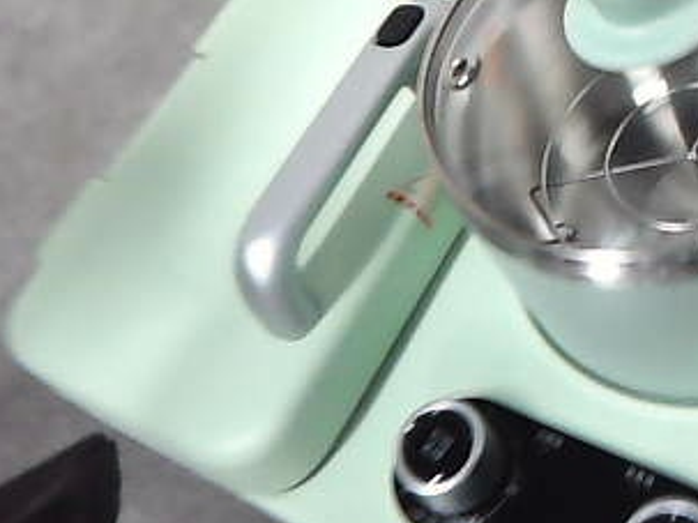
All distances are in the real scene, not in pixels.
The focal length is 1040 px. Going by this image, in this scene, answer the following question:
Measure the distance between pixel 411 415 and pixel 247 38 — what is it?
0.219 m

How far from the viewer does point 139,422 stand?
1.321ft

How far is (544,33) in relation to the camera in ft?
1.091

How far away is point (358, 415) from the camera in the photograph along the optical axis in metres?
0.391

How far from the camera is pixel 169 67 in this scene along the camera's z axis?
663mm

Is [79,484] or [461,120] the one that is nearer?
[79,484]

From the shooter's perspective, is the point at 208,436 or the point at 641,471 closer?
the point at 641,471

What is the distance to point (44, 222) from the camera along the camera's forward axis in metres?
0.636

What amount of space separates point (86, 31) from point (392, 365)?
17.10 inches

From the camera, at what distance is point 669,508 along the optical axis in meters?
0.301

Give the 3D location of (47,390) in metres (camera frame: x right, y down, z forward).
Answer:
(-0.153, 0.066, 0.560)

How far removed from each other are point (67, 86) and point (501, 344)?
428 mm

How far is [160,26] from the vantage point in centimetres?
69.3

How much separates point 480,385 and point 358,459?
0.170ft

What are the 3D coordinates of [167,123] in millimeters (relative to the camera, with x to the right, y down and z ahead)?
(-82, -63, 485)

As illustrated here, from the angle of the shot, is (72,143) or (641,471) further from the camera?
(72,143)

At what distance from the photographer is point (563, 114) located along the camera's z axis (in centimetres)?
32.8
